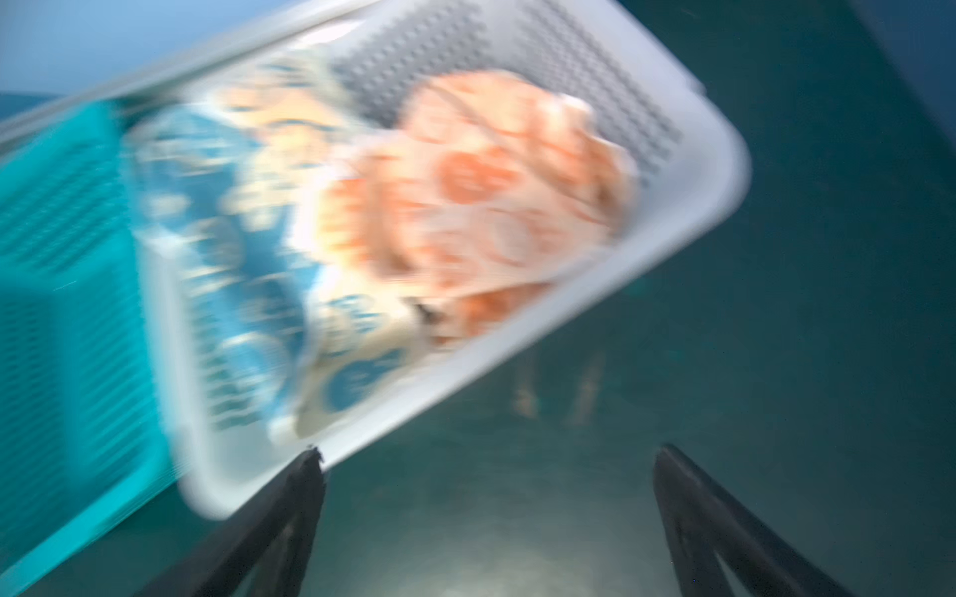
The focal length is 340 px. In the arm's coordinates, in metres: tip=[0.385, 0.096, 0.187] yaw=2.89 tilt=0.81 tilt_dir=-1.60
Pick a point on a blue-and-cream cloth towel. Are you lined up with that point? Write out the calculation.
Blue-and-cream cloth towel: pixel (217, 248)
Going straight down, the gripper lands at: (527, 425)
Gap right in the picture ~ -0.205 m
Gap up in the picture ~ 0.115 m
Picture right, in the arm's axes = (cos(yaw), sin(yaw)) = (cos(2.89), sin(2.89)) = (-0.969, 0.249)
Picture up, in the arm's axes = (-sin(yaw), cos(yaw)) = (-0.249, -0.969)
Move = gap right * picture right + gap up * picture up = -0.205 * (-0.969, 0.249) + 0.115 * (-0.249, -0.969) = (0.170, -0.162) m
Goal = tip + move = (0.385, 0.096) + (0.170, -0.162) = (0.555, -0.066) m
Distance to move = sqrt(0.170**2 + (-0.162)**2) = 0.235 m
Lined up (within 0.02 m)? 0.235 >= 0.02, so no
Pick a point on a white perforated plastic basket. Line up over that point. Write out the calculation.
White perforated plastic basket: pixel (713, 170)
Going straight down, the gripper lands at: (527, 425)
Gap right in the picture ~ 0.112 m
Gap up in the picture ~ 0.124 m
Picture right, in the arm's axes = (cos(yaw), sin(yaw)) = (cos(2.89), sin(2.89)) = (-0.969, 0.249)
Picture up, in the arm's axes = (-sin(yaw), cos(yaw)) = (-0.249, -0.969)
Move = gap right * picture right + gap up * picture up = 0.112 * (-0.969, 0.249) + 0.124 * (-0.249, -0.969) = (-0.139, -0.092) m
Goal = tip + move = (0.385, 0.096) + (-0.139, -0.092) = (0.246, 0.004) m
Distance to move = sqrt((-0.139)**2 + (-0.092)**2) = 0.167 m
Lined up to begin with (within 0.02 m)? 0.167 >= 0.02, so no
